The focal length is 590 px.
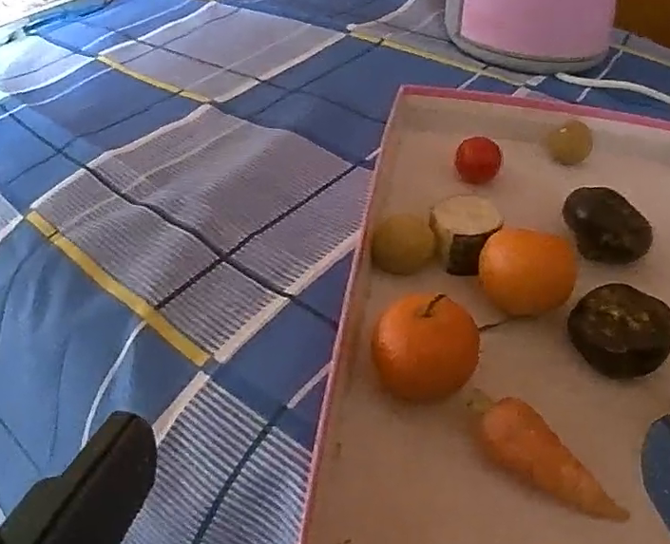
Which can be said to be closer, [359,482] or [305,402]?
[359,482]

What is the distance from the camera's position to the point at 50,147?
36.2 cm

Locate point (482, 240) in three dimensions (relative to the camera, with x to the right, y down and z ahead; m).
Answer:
(0.064, -0.014, 0.251)

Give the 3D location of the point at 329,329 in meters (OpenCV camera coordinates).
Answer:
(-0.003, 0.024, 0.244)

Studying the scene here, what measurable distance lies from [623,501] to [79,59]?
534 mm

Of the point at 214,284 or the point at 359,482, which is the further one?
the point at 214,284

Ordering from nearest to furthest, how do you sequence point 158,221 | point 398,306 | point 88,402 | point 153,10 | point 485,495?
point 485,495 → point 398,306 → point 88,402 → point 158,221 → point 153,10

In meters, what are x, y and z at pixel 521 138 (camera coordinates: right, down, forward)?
(0.116, -0.084, 0.345)

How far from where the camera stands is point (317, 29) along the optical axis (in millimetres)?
495

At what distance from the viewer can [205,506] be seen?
0.202 metres

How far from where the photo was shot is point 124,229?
0.294 m

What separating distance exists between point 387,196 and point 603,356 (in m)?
0.138

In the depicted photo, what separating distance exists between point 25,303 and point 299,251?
149mm

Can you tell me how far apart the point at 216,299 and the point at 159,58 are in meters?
0.307

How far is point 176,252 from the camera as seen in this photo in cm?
28.0

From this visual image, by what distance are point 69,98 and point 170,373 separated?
11.60 inches

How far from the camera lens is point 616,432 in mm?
201

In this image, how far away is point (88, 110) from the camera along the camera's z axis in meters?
0.401

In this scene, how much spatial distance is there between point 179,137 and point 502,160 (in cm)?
20.5

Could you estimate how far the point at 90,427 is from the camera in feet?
0.786

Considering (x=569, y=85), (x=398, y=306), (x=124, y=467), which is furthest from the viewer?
(x=569, y=85)

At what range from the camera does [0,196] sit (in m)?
0.329

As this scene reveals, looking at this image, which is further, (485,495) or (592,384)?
(592,384)
